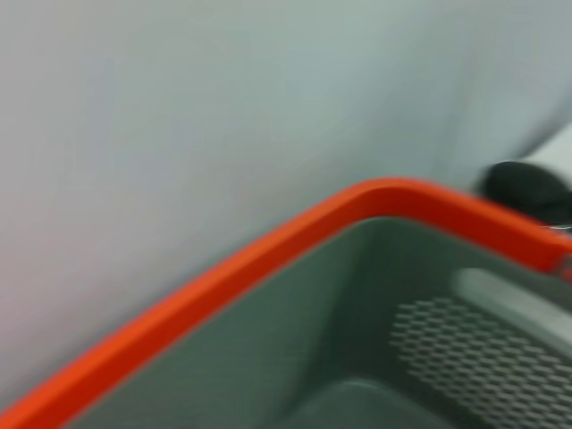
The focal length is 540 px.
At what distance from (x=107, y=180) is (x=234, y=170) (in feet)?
0.253

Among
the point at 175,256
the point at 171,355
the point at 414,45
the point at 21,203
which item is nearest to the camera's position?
the point at 21,203

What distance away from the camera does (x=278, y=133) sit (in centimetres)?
31.1

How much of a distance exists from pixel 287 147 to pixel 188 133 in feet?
0.254

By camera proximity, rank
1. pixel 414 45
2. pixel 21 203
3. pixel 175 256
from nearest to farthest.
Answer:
pixel 21 203, pixel 175 256, pixel 414 45

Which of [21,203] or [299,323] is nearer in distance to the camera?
[21,203]

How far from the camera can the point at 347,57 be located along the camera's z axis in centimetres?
31.9

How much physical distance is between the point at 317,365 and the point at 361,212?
13.6 cm

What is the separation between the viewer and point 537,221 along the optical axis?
0.408m

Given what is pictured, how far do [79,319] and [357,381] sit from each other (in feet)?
0.778

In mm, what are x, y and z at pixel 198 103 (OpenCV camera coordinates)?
(-38, -55, 259)

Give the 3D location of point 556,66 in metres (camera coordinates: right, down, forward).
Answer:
(0.291, -0.160, 0.578)

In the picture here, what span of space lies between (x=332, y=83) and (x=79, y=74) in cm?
15.7

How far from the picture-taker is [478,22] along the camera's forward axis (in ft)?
1.334

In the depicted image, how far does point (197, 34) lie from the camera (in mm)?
237

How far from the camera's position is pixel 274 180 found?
1.090 ft

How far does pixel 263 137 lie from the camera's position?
0.997 ft

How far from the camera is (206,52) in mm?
246

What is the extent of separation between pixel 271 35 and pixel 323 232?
0.110m

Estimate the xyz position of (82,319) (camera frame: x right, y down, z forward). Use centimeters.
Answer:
(-10.1, 5.2, 28.1)

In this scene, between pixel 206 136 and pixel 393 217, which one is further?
pixel 393 217

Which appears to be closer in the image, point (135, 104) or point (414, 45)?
point (135, 104)

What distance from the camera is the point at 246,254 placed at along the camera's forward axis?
0.907 ft
